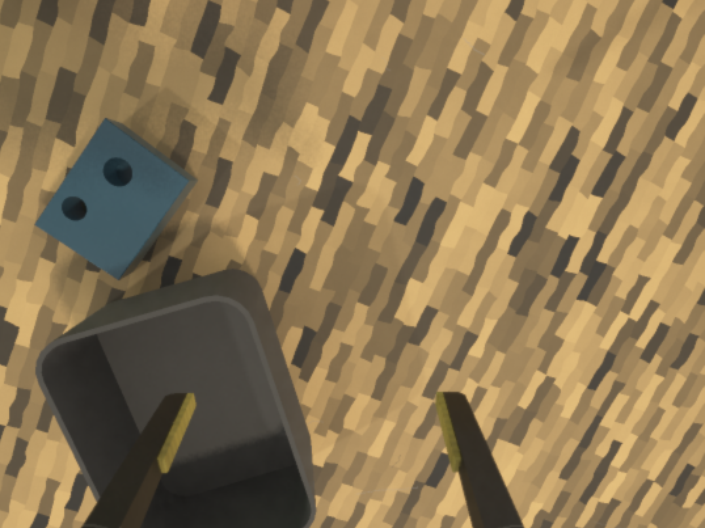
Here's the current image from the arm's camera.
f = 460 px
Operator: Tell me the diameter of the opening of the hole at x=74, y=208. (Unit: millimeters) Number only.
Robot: 12
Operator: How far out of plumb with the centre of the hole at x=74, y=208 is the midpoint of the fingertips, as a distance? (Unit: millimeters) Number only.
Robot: 124
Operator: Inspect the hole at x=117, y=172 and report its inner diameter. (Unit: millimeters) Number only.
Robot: 14
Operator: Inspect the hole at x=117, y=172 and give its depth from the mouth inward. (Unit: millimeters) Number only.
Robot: 19
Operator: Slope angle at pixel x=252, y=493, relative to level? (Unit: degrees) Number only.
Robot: 90
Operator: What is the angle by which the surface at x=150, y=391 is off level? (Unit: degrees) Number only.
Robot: 0
